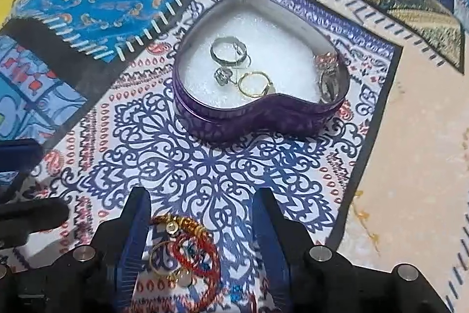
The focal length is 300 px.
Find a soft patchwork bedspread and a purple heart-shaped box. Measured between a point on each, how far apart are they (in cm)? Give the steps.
Soft patchwork bedspread: pixel (422, 173), depth ≈ 15.6 cm
Purple heart-shaped box: pixel (281, 113), depth ≈ 15.7 cm
Gap in the image plane ≈ 11.1 cm
Depth gap = 15.7 - 15.6 = 0.1 cm
Distance = √(gap in the image plane² + depth gap²) = √(11.1² + 0.1²) = 11.1 cm
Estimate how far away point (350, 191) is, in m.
0.152
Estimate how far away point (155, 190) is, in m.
0.155
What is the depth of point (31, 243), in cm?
14.1
